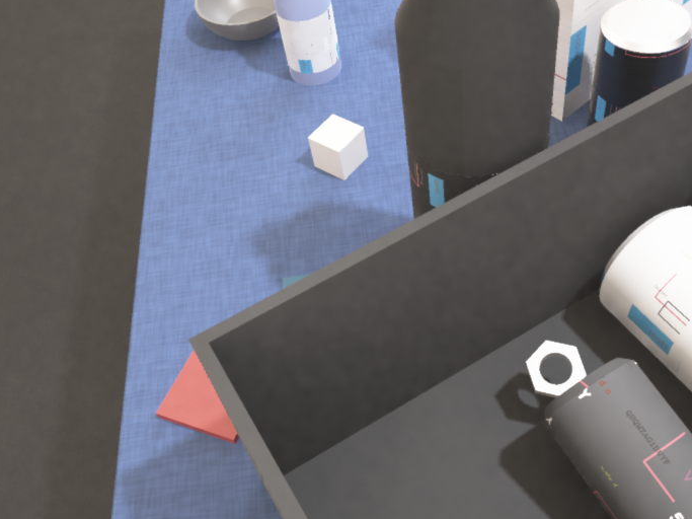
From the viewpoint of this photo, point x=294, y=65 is 77.2 cm away.
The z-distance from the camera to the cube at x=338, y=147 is 67.3 cm.
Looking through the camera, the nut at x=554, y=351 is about 50.1 cm away.
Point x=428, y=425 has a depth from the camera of 53.6 cm.
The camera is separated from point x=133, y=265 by 149.0 cm.
